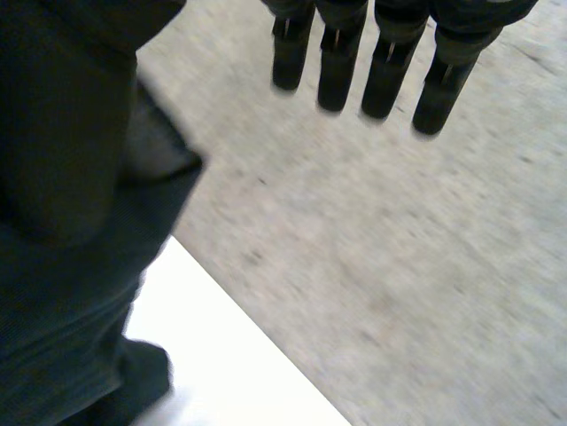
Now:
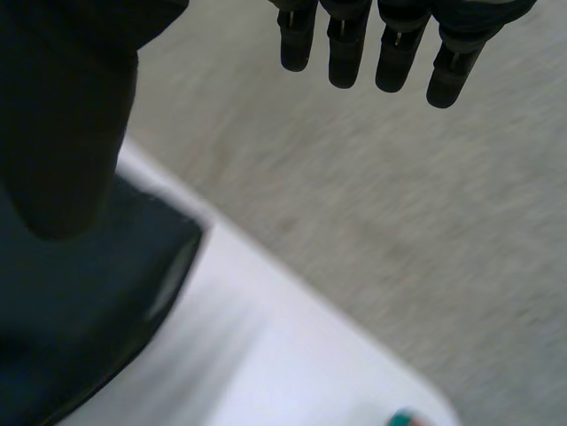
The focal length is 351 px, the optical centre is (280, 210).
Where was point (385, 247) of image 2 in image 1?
[369, 296]
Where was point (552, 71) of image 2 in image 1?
[562, 111]
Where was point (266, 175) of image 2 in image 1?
[237, 197]
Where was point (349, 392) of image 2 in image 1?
out of view
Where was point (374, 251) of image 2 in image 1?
[354, 301]
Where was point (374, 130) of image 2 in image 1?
[364, 157]
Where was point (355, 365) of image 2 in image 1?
out of view
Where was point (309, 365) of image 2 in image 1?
out of view
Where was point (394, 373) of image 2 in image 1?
out of view
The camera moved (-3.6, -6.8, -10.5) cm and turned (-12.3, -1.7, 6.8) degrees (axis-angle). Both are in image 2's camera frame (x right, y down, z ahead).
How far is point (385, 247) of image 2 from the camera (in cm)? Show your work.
In image 1: (369, 296)
Lens distortion: small
Corrected for the turn = (369, 296) rotated by (12.3, 1.7, -6.8) degrees = (383, 208)
Disparity in y = 208 - 247 = -39 px
Pixels from centre = 208 - 210 = -2 px
Depth = (focal length * move down - pixels from centre * move ahead) / disparity = (351 * (-6.8) - (-2) * (-10.5)) / (-39) = (-2386.8 - 21) / (-39) = -2407.8 / (-39) = 61.7 cm
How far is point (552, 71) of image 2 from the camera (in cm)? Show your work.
In image 1: (562, 111)
Lens distortion: small
Corrected for the turn = (562, 111) rotated by (12.3, 1.7, -6.8) degrees = (590, -20)
Disparity in y = -20 - 71 = -91 px
Pixels from centre = -20 - 210 = -230 px
Depth = (focal length * move down - pixels from centre * move ahead) / disparity = (351 * (-6.8) - (-230) * (-10.5)) / (-91) = (-2386.8 - 2415) / (-91) = -4801.8 / (-91) = 52.8 cm
